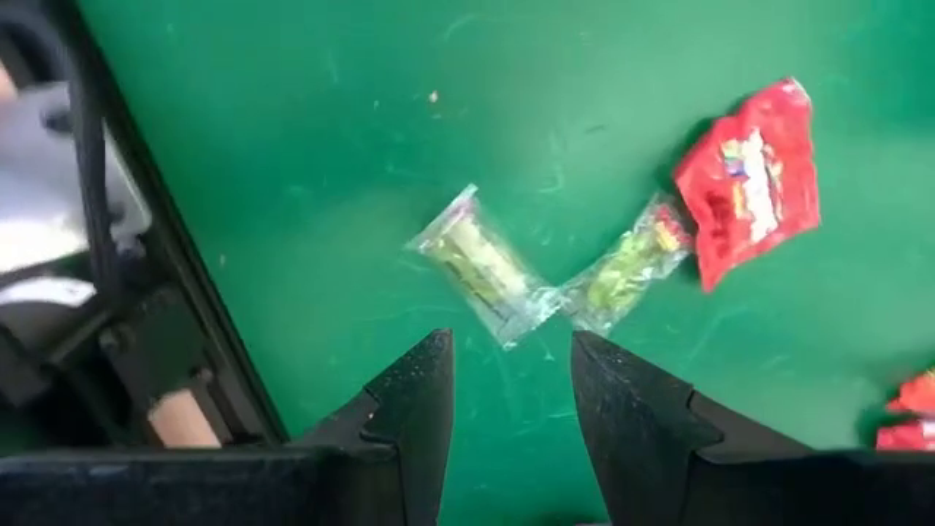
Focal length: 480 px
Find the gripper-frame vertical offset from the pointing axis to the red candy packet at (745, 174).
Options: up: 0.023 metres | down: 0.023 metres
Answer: up: 0.023 metres
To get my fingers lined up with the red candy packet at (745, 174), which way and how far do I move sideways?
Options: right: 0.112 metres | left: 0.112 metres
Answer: right: 0.112 metres
